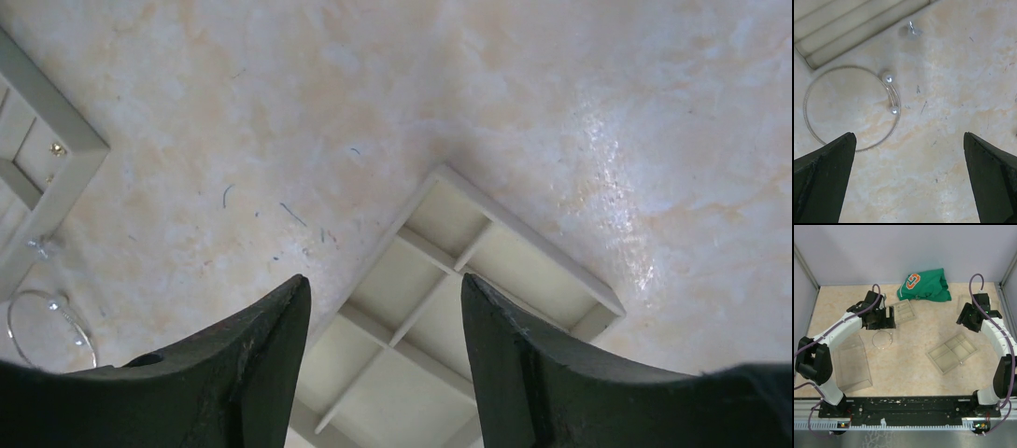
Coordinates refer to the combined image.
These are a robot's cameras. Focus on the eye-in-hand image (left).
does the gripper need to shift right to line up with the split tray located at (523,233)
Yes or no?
yes
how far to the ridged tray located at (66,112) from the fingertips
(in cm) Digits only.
30.6
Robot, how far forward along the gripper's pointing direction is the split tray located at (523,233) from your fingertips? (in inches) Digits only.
2.6
